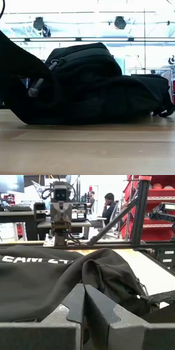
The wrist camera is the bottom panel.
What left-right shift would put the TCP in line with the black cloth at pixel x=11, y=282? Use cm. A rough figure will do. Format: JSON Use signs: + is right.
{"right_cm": -12}
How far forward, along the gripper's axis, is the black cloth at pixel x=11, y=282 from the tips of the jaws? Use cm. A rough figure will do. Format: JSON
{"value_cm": 18}
